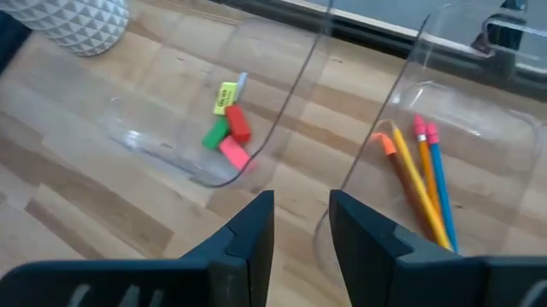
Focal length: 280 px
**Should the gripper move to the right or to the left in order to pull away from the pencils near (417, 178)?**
left

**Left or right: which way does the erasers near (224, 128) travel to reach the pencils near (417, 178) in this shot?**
right

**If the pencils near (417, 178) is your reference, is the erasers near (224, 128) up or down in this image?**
up

